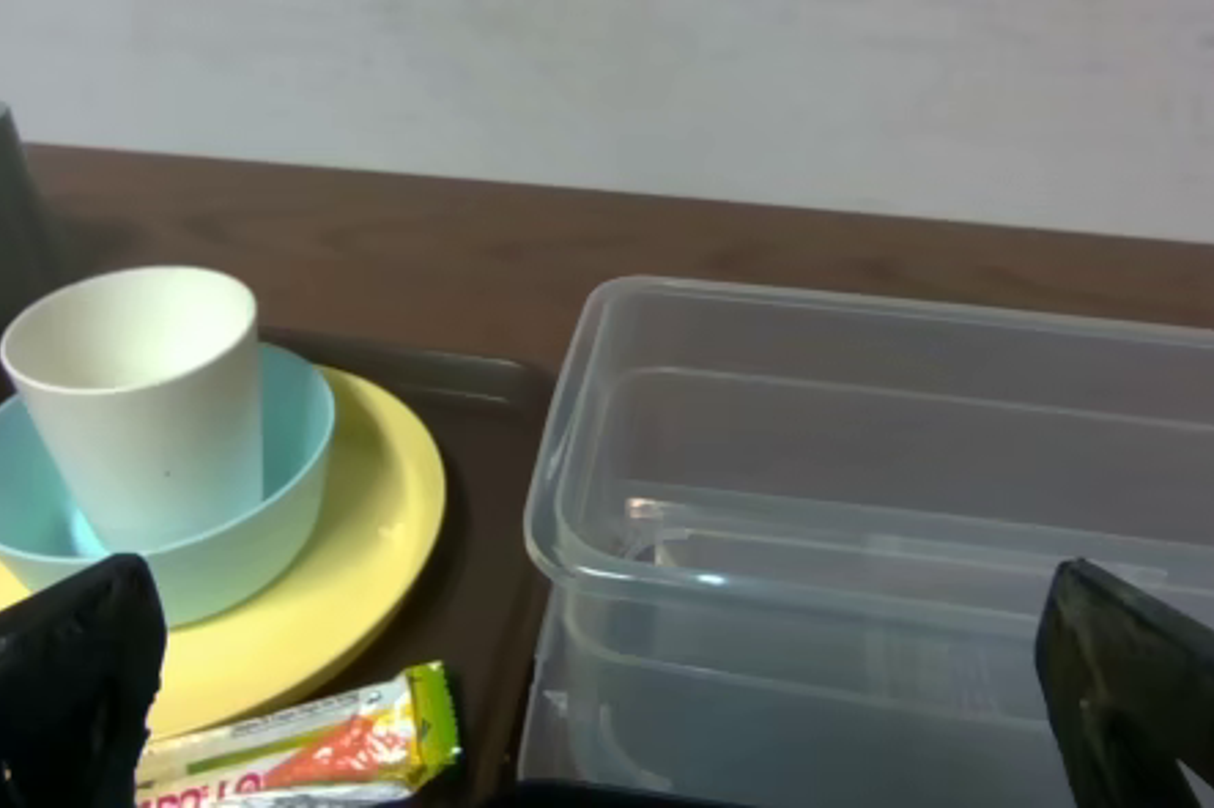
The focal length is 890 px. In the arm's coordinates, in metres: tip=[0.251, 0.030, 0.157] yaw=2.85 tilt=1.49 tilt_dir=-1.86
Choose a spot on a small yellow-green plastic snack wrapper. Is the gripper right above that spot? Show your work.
Small yellow-green plastic snack wrapper: pixel (343, 751)
Spot straight below the gripper: below the image
Error right in the image ~ -0.069 m
Error up in the image ~ 0.086 m
Image right, in the arm's axes = (cos(yaw), sin(yaw)) = (cos(2.85), sin(2.85)) = (-0.958, 0.287)
Image up, in the arm's axes = (-sin(yaw), cos(yaw)) = (-0.287, -0.958)
Move = error right * image right + error up * image up = -0.069 * (-0.958, 0.287) + 0.086 * (-0.287, -0.958) = (0.041, -0.102) m
Target = tip + move = (0.251, 0.030) + (0.041, -0.102) = (0.292, -0.072) m
Length of the move = sqrt(0.041**2 + (-0.102)**2) = 0.110 m
Lined up (within 0.02 m)? 0.110 >= 0.02, so no
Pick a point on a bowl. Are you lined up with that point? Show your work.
Bowl: pixel (15, 508)
Spot straight below the gripper: below the image
Error right in the image ~ -0.190 m
Error up in the image ~ 0.152 m
Image right, in the arm's axes = (cos(yaw), sin(yaw)) = (cos(2.85), sin(2.85)) = (-0.958, 0.287)
Image up, in the arm's axes = (-sin(yaw), cos(yaw)) = (-0.287, -0.958)
Move = error right * image right + error up * image up = -0.190 * (-0.958, 0.287) + 0.152 * (-0.287, -0.958) = (0.138, -0.200) m
Target = tip + move = (0.251, 0.030) + (0.138, -0.200) = (0.389, -0.170) m
Length of the move = sqrt(0.138**2 + (-0.200)**2) = 0.243 m
Lined up (within 0.02 m)? 0.243 >= 0.02, so no
